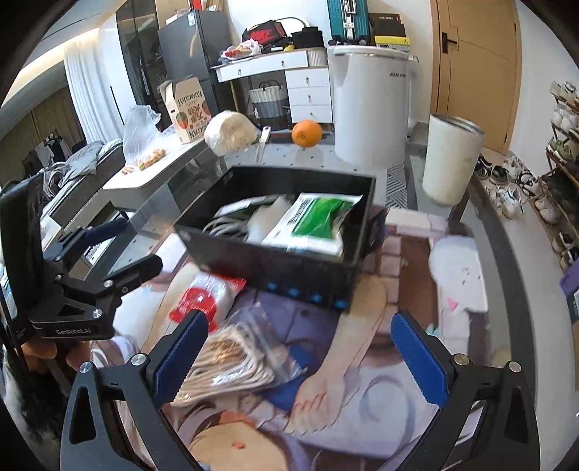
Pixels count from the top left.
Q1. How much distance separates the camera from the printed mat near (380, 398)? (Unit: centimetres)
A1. ~14.2 cm.

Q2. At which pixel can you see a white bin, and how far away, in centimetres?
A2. (449, 159), 22.6 cm

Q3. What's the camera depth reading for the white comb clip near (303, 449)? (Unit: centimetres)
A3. White comb clip not visible.

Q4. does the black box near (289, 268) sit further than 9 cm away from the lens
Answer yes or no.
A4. Yes.

